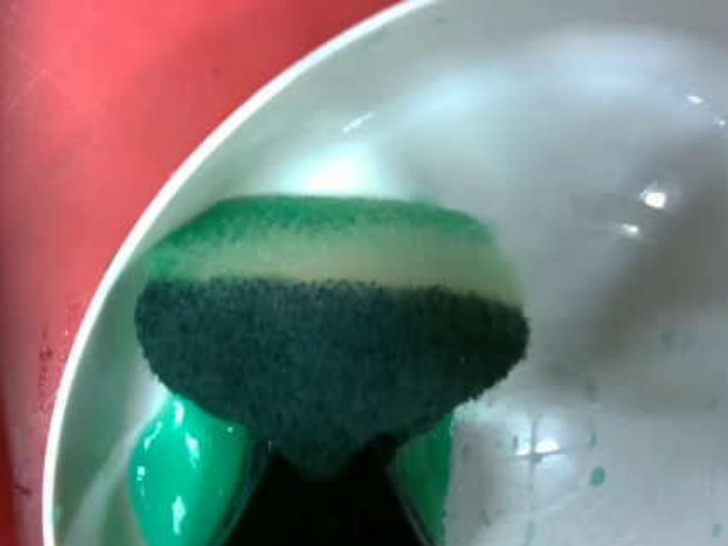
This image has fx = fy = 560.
What's the distance to the surface at (715, 285) from the camera position? Answer in a sentence.
The surface at (715, 285) has a depth from the camera of 117 mm.
Find the distance between the surface at (711, 202) and the camera. Answer in a sentence.
In this image, the depth of the surface at (711, 202) is roughly 111 mm.
Give the 3D distance separating the surface at (2, 515) and the surface at (386, 486). Answer in a sentence.
Going straight from the surface at (2, 515) to the surface at (386, 486) covers 78 mm.
